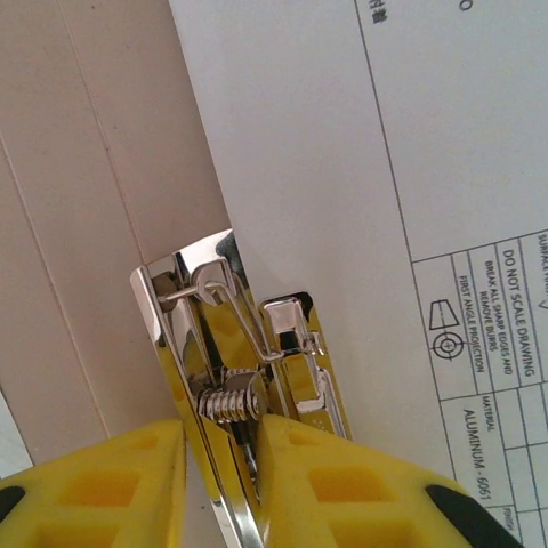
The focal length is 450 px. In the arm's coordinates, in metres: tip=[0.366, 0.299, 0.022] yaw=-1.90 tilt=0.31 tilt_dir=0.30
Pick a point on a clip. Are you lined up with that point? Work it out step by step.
Clip: pixel (241, 360)
Going straight down, the gripper lands at: (223, 438)
Error right in the image ≈ 0.004 m
Error up in the image ≈ 0.017 m
Image right, in the arm's axes = (cos(yaw), sin(yaw)) = (cos(-1.90), sin(-1.90)) = (-0.323, -0.946)
Image up, in the arm's axes = (-sin(yaw), cos(yaw)) = (0.946, -0.323)
Move = error right × image right + error up × image up = 0.004 × (-0.323, -0.946) + 0.017 × (0.946, -0.323) = (0.015, -0.009) m
New position = tip + move = (0.366, 0.299) + (0.015, -0.009) = (0.381, 0.290) m
Length of the move = √(0.015² + (-0.009)²) = 0.017 m
Lined up (within 0.02 m)? 0.017 < 0.02, so yes
